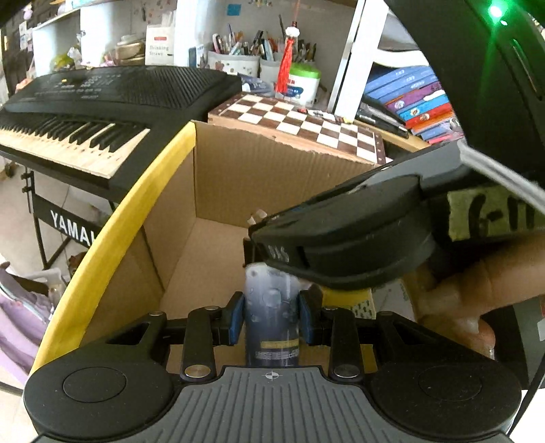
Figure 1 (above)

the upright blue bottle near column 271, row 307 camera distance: 11.8 centimetres.
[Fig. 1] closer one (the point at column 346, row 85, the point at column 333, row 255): The point at column 333, row 255.
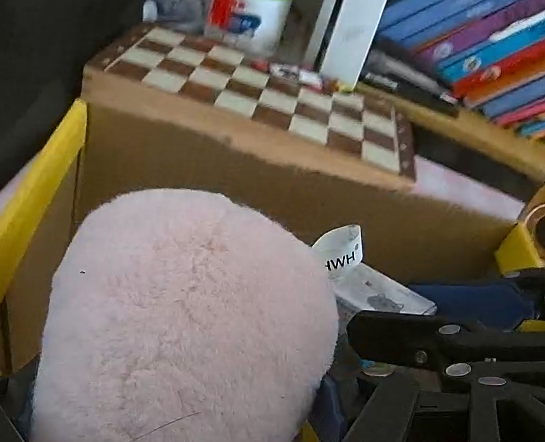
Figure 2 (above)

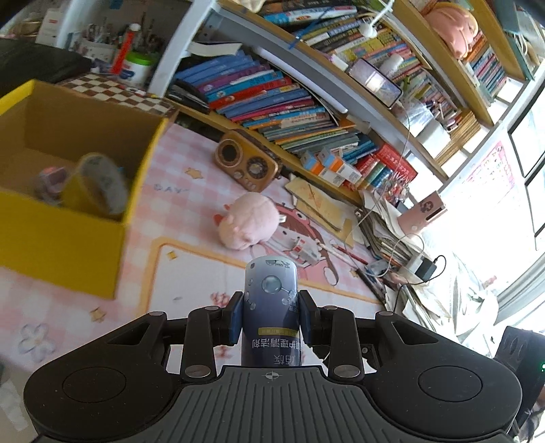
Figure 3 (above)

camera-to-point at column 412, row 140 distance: 64.5 centimetres.
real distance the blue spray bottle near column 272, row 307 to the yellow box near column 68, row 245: 16.7 centimetres.
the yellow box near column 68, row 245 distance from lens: 15.4 centimetres.
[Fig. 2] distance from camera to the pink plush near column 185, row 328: 10.1 centimetres.
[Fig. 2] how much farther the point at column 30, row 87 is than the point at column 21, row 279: 19.6 centimetres.
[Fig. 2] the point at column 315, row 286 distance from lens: 12.2 centimetres.
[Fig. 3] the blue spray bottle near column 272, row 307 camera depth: 12.4 centimetres.
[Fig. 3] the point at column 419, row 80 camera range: 56.1 centimetres.
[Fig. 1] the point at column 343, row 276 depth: 7.2 centimetres.
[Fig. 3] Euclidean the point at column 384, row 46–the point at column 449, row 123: 31.7 centimetres.
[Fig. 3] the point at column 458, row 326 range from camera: 158.8 centimetres.
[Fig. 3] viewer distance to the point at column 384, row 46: 51.6 centimetres.
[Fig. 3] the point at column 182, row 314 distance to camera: 26.7 centimetres.
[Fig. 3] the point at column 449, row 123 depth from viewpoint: 60.9 centimetres.
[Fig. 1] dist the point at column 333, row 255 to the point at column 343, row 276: 0.8 centimetres.
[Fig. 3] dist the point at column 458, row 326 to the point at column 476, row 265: 52.6 centimetres.
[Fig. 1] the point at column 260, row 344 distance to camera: 11.4 centimetres.
